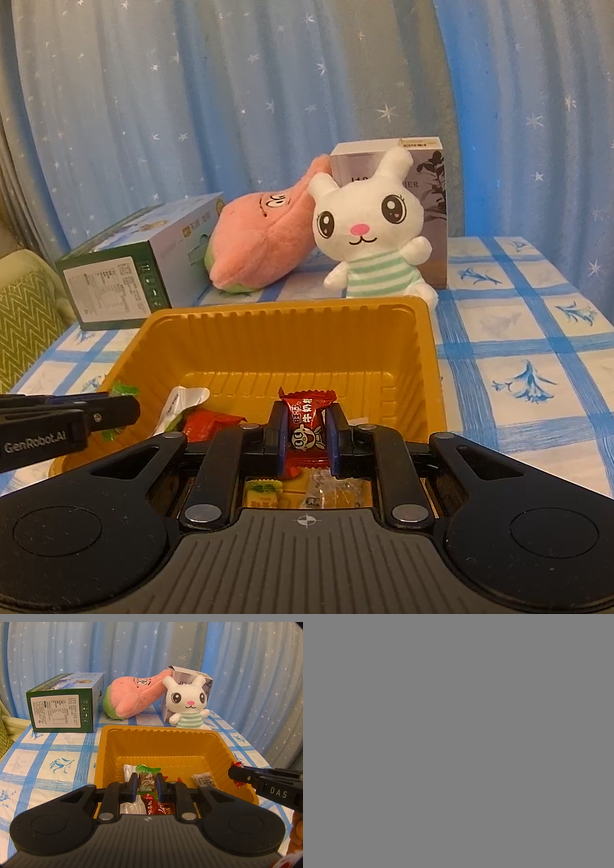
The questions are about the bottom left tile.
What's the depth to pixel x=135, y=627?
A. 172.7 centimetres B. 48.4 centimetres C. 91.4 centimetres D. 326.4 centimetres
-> B. 48.4 centimetres
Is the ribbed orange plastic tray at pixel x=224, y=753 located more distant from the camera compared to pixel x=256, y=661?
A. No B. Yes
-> A. No
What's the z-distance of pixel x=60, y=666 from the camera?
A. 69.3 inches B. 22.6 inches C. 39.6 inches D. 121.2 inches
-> B. 22.6 inches
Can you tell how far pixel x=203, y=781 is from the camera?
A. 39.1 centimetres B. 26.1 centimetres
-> B. 26.1 centimetres
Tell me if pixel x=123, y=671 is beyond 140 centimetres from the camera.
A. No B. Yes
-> A. No
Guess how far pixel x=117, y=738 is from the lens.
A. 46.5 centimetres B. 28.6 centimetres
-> B. 28.6 centimetres
